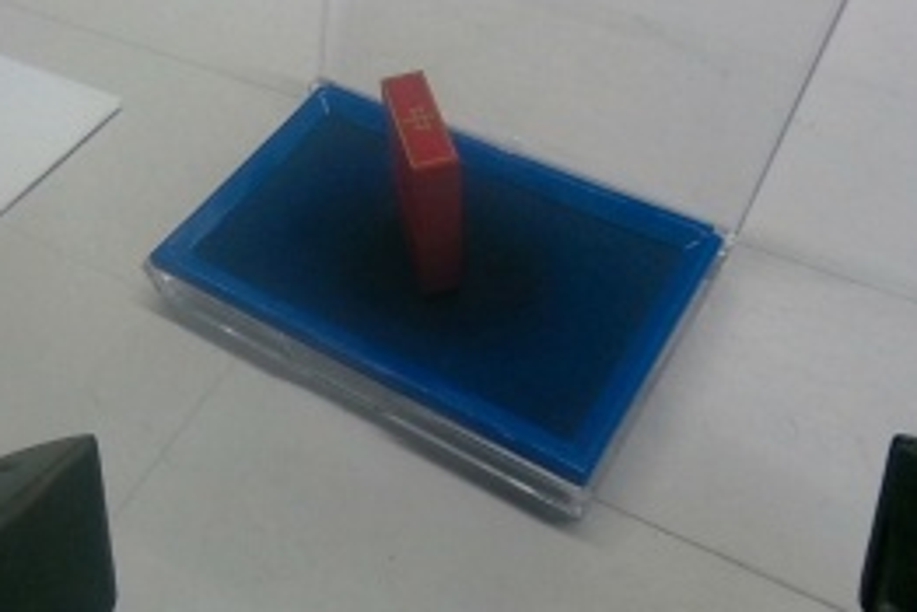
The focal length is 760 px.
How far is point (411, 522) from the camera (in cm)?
18.4
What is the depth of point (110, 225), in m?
0.241
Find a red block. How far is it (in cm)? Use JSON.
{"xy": [425, 155], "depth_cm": 16.2}
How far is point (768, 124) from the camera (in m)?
0.214
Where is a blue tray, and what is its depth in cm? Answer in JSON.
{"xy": [523, 354], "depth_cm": 18.6}
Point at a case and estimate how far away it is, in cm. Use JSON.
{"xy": [621, 99], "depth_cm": 23.2}
